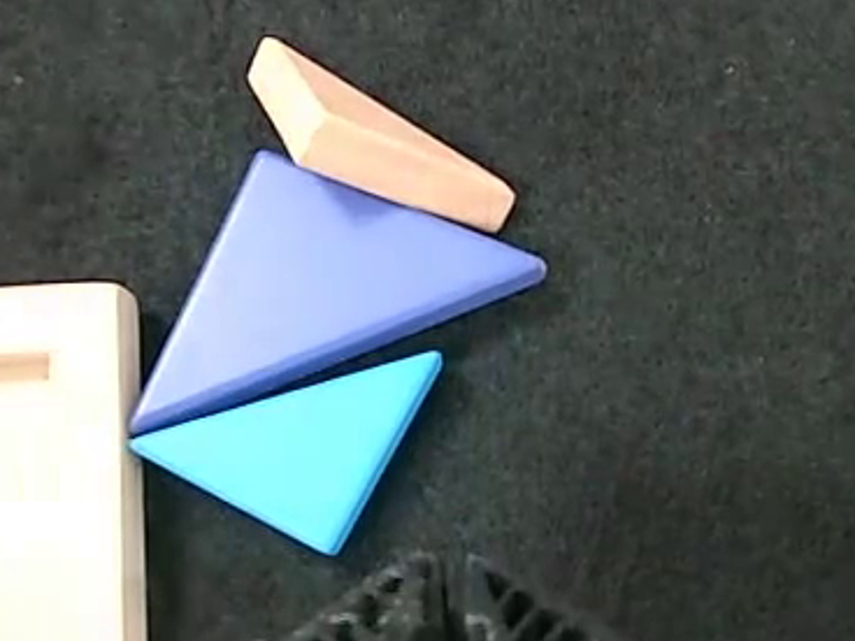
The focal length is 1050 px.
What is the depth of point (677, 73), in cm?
17.9
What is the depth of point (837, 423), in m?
0.169
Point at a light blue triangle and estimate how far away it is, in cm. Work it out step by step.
Location: (300, 449)
Edge pixels: (284, 392), (330, 553)
Size in the image = sqrt((330 - 284)^2 + (553 - 392)^2) = 167 px
Real size ≈ 2.6 cm
Depth = focal length * real size / size in the image = 1050 * 2.6 / 167 = 16.3 cm
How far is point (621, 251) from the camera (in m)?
0.174
